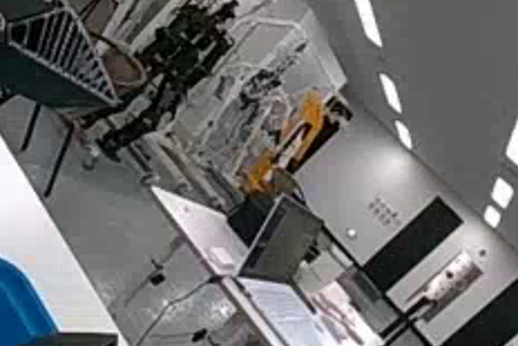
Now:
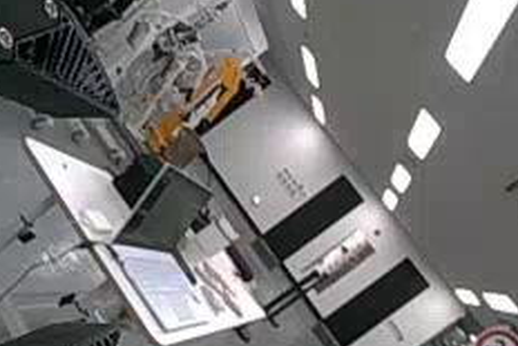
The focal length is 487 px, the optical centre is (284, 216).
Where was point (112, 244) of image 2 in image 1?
[238, 277]
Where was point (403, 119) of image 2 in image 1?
[497, 131]
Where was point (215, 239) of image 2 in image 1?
[331, 267]
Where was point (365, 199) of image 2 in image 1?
[464, 220]
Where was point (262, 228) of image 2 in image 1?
[360, 261]
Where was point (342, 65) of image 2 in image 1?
[425, 86]
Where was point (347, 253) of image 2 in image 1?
[452, 277]
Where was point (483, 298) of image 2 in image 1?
out of view
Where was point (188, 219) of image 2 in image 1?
[303, 250]
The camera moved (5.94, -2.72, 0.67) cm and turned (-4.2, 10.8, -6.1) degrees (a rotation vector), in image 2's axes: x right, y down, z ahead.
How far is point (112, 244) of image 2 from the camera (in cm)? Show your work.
Match in image 1: (238, 277)
Lens distortion: small
Without the rotation = (238, 277) rotated by (4.2, -10.8, 6.1) degrees = (139, 232)
Shift in x = 139 − 112 = 27 px
Pixels from centre = 139 − 284 = -145 px
Depth = (focal length × move right − pixels from centre × move ahead) / shift = (487 × 5.94 − (-145) × 0.67) / 27 = (2892.78 − (-97.15)) / 27 = 2989.93 / 27 = 110.7 cm
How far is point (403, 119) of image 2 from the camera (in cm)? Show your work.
Match in image 1: (497, 131)
Lens distortion: small
Without the rotation = (497, 131) rotated by (4.2, -10.8, 6.1) degrees = (406, 118)
Shift in x = 406 − 403 = 3 px, too small to triangulate
Depth ≈ 549.9 cm
